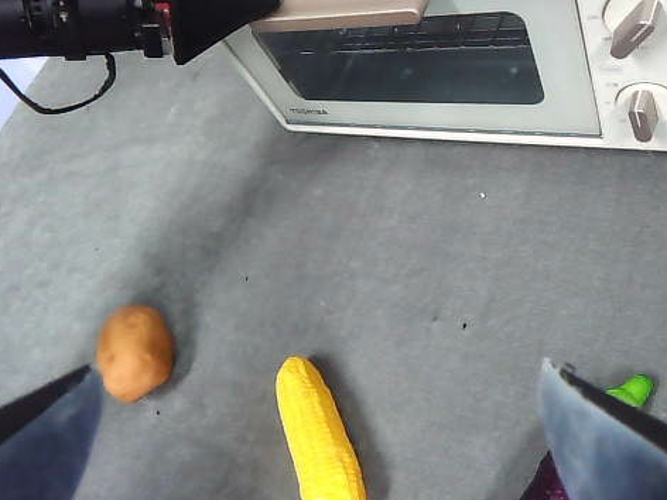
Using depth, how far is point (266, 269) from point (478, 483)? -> about 26.6 cm
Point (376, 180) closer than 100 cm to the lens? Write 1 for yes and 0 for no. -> 1
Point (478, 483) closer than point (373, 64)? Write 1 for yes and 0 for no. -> 1
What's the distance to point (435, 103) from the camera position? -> about 50.4 cm
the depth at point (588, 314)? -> about 43.7 cm
